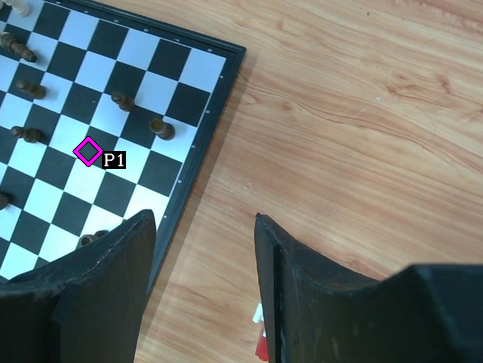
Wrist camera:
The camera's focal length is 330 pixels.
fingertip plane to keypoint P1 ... 147 mm
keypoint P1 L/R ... Left
